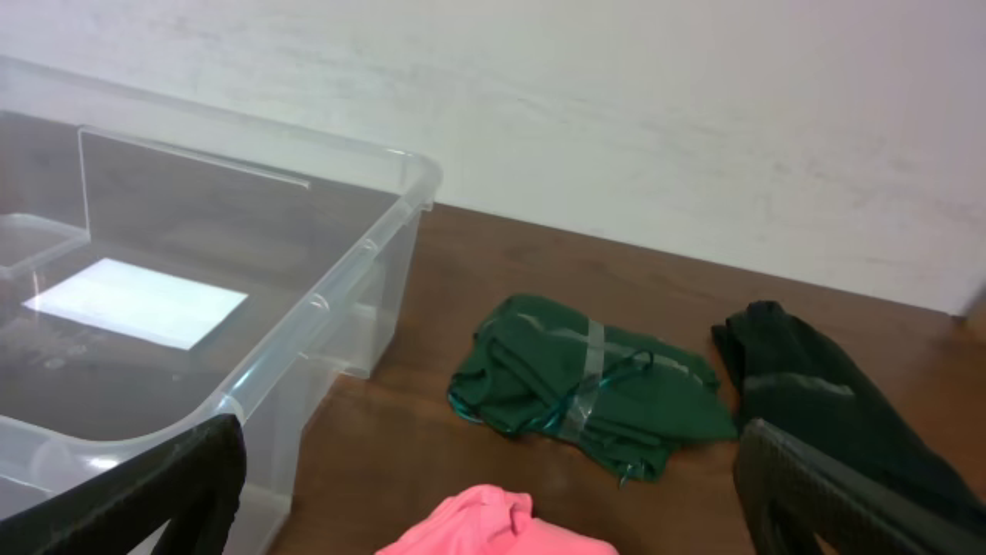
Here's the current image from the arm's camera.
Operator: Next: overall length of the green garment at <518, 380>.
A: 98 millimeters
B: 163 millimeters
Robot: B
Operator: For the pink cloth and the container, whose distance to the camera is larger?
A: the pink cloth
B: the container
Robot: B
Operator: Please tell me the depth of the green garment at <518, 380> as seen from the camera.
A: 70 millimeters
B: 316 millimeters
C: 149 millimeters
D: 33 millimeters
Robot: B
